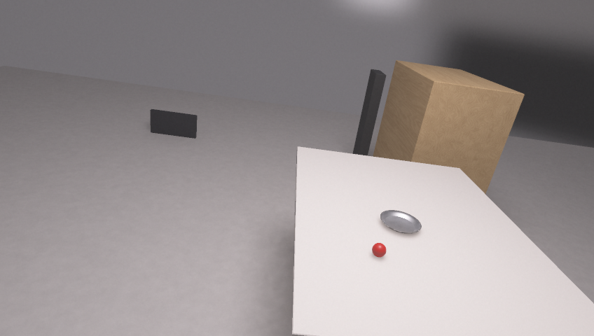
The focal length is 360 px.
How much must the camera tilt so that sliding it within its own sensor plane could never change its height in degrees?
about 66°
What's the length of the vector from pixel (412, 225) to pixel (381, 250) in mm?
about 280 mm
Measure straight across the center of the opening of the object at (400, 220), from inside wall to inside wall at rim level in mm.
about 140 mm
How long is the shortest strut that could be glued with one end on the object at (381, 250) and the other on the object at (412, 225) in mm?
about 138 mm
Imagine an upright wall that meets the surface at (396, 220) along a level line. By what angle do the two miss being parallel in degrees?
about 90°
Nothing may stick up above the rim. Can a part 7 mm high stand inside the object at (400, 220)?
yes
